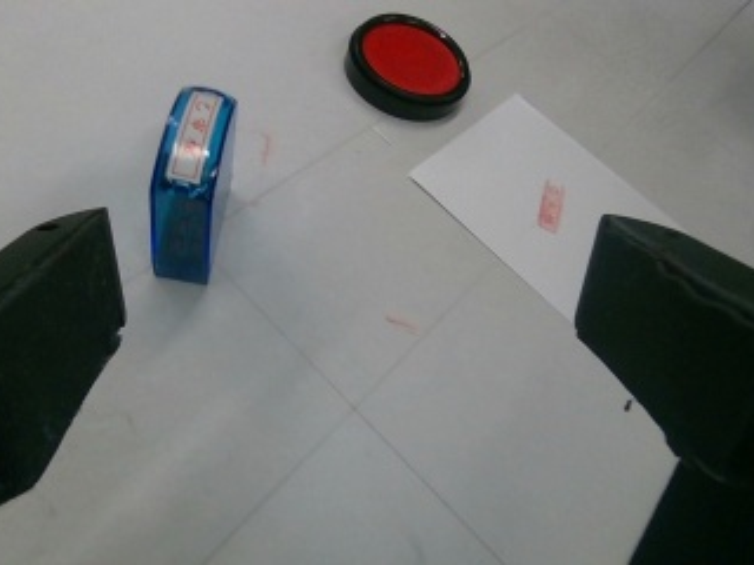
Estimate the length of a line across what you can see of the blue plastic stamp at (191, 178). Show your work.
Physical size ≈ 6.7 cm
Endpoints: (172, 276), (209, 91)
Apparent size = √((209 − 172)² + (276 − 91)²) = 189 px
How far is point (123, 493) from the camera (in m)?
0.16
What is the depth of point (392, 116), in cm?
26.6
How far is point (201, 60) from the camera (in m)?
0.26
